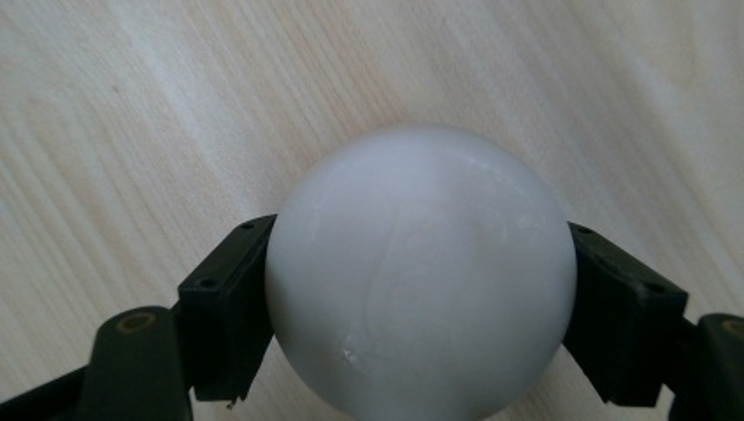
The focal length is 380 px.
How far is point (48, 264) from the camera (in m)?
0.116
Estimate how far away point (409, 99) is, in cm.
11.1
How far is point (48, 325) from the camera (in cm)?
11.8
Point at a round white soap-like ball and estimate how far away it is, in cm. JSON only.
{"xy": [422, 260], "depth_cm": 6.8}
